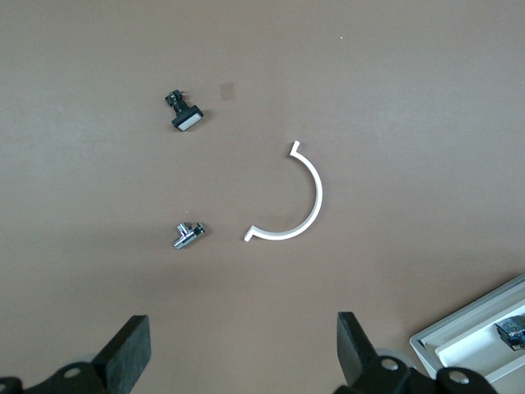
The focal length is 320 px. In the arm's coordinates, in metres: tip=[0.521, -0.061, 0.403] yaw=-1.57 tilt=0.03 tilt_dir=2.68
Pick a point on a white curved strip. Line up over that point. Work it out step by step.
White curved strip: pixel (254, 230)
Where the gripper would land: (262, 209)
Offset right in the picture ≈ -0.015 m
Offset up in the picture ≈ -0.034 m
Picture right, in the arm's axes = (cos(yaw), sin(yaw)) = (cos(-1.57), sin(-1.57)) = (0.001, -1.000)
Picture up, in the arm's axes = (-sin(yaw), cos(yaw)) = (1.000, 0.001)
Move = offset right * picture right + offset up * picture up = -0.015 * (0.001, -1.000) + (-0.034) * (1.000, 0.001) = (-0.034, 0.015) m
Target = tip + move = (0.521, -0.061) + (-0.034, 0.015) = (0.487, -0.046) m
Distance to move = sqrt((-0.034)^2 + 0.015^2) = 0.037 m
Already lined up (within 0.02 m)? 0.037 >= 0.02, so no
